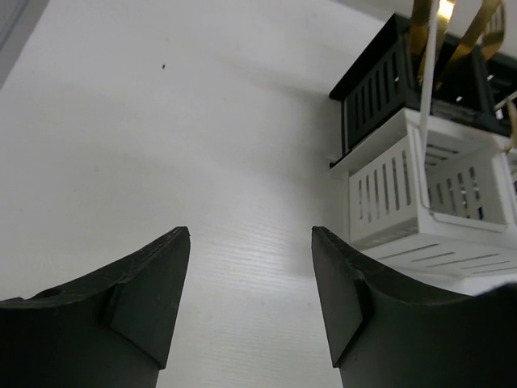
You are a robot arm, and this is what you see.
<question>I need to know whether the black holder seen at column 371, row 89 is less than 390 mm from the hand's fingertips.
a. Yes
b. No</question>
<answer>a.</answer>
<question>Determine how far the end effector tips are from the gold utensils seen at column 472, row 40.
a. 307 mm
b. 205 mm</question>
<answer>a.</answer>
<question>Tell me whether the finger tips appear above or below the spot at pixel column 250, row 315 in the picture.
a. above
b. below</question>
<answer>a.</answer>
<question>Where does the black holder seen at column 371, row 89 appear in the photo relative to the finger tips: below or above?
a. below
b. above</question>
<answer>b.</answer>
